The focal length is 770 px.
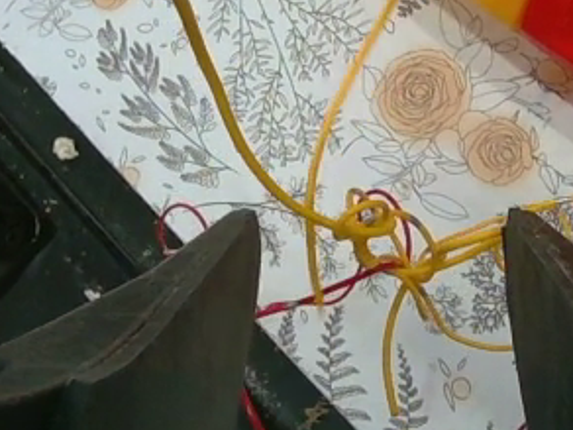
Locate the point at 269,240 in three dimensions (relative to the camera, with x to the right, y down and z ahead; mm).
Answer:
(-6, 10, 326)

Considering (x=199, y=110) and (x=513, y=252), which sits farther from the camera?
(x=199, y=110)

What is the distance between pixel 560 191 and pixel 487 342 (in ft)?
0.204

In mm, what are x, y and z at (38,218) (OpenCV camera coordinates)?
(-114, 1, 377)

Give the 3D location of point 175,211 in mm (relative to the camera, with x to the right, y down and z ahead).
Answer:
(-47, -3, 347)

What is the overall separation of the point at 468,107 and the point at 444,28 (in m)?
0.037

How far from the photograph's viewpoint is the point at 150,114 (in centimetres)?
36.4

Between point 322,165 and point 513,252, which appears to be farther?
point 322,165

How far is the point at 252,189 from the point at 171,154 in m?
0.045

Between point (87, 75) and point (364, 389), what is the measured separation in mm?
203

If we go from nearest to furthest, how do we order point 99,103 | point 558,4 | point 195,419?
1. point 195,419
2. point 558,4
3. point 99,103

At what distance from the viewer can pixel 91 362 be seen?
8.2 centimetres

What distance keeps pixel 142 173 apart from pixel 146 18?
0.258 feet

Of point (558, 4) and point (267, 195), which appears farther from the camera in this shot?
point (267, 195)

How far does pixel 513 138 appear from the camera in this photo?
0.292 meters

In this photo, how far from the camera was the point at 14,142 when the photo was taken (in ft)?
1.326

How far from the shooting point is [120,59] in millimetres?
378

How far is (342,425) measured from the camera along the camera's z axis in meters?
0.314

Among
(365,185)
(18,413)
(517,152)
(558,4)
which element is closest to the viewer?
(18,413)

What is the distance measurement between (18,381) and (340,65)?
27.1cm

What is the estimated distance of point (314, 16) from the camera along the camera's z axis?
339 millimetres

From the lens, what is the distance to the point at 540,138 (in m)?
0.288

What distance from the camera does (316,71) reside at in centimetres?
33.3
